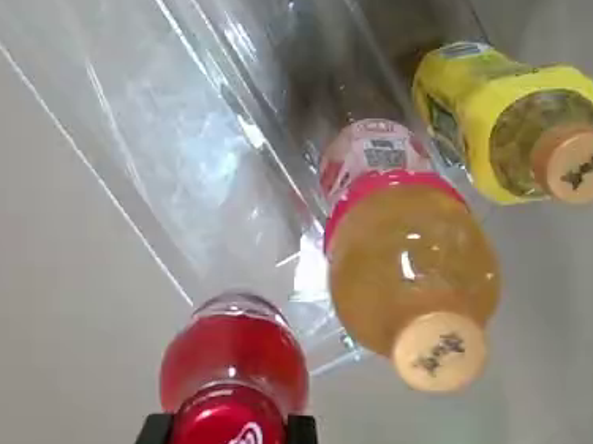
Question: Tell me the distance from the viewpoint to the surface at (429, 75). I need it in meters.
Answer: 0.406 meters

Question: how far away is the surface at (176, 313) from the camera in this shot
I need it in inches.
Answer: 20.6 inches

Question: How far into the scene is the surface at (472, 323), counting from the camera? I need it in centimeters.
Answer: 18.5 centimeters

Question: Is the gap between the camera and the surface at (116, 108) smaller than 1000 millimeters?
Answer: yes

